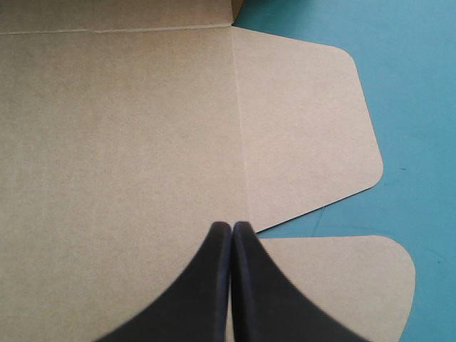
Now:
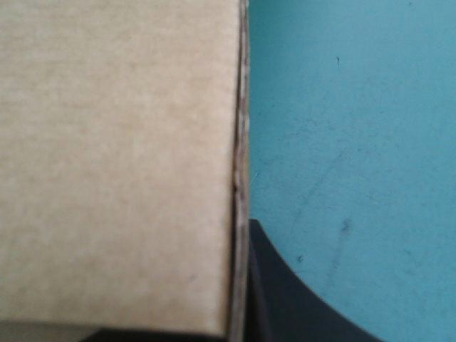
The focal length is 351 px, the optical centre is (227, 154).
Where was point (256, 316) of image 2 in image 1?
on the gripper
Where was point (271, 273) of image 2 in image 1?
on the gripper
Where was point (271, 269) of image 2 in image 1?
on the gripper
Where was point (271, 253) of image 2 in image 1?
on the gripper
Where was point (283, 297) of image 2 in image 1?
on the gripper
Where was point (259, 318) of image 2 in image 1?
on the gripper
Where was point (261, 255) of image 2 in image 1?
on the gripper
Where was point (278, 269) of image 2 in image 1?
on the gripper
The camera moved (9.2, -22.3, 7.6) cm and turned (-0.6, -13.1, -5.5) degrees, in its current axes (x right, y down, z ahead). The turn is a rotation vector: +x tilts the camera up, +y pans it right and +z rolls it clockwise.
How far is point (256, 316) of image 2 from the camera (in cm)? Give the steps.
In image 1: it moves with the camera, so can't triangulate
Depth by eye: about 6.7 cm
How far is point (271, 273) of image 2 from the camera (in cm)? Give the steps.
In image 1: it moves with the camera, so can't triangulate
Depth by eye: about 8.6 cm
